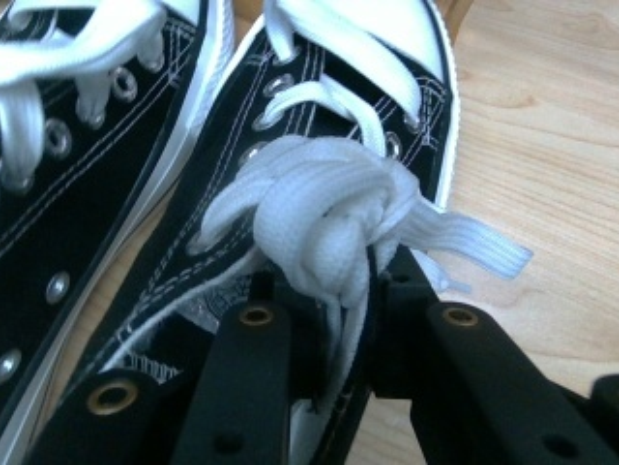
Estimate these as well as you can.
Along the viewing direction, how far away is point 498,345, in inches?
2.6

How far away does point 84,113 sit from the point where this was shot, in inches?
4.4

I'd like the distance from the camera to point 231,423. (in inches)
2.0

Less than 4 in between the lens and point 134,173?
no

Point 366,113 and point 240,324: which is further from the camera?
point 366,113

